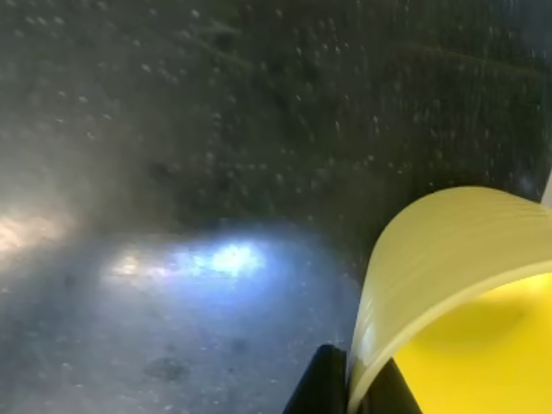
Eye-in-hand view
Q: What's the distance to the spot at (399, 63) from the camera position?
A: 14.2 cm.
Q: Tell me the distance from the viewpoint to the spot at (376, 399).
A: 7.8 cm.
Q: If I'm looking through this camera, how far away is the spot at (163, 312)?
A: 15.3 cm.
Q: How far is the spot at (446, 120) from me, looking through this camera?
A: 14.8 cm.
